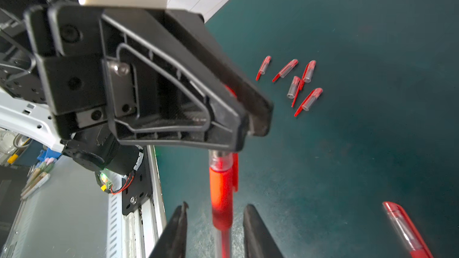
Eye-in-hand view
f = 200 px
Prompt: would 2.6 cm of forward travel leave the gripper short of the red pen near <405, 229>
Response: yes

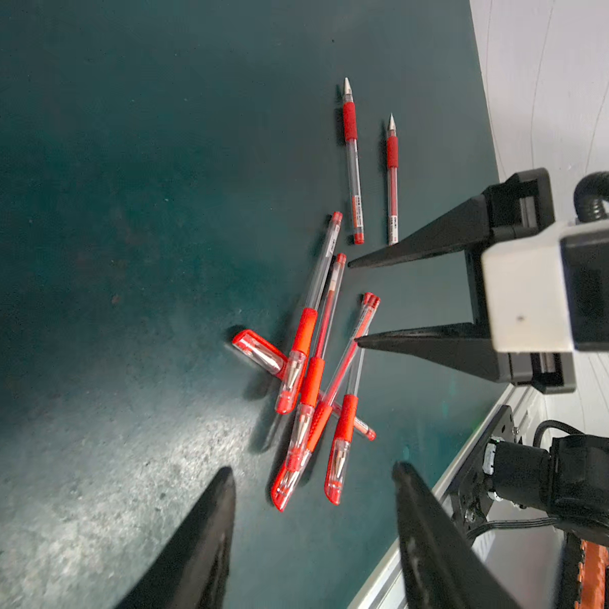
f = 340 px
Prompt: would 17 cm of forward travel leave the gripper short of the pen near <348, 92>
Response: yes

